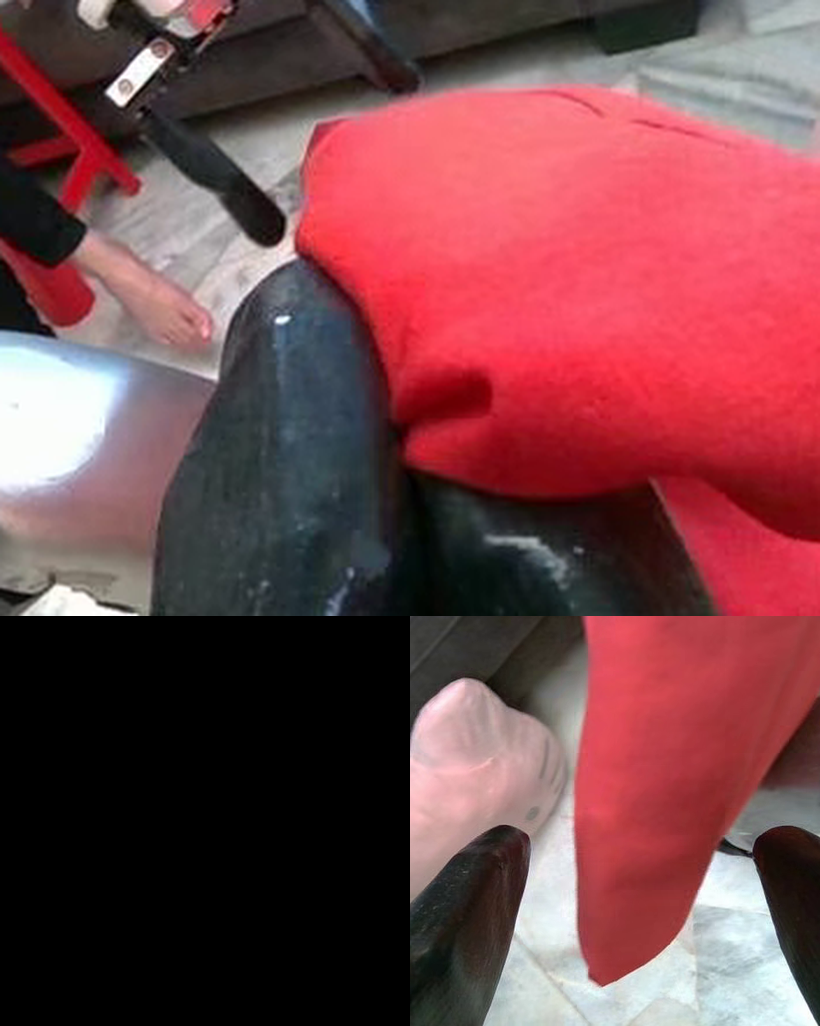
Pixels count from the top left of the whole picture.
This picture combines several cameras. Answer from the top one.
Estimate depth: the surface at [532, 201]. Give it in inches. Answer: 2.7 in.
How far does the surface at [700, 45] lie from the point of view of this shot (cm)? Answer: 113.8 cm.
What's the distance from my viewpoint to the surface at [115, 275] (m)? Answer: 1.127 m.
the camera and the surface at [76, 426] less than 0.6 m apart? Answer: Yes.
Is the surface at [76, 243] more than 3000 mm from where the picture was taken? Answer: No.
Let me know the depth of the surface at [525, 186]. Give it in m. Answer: 0.071 m.
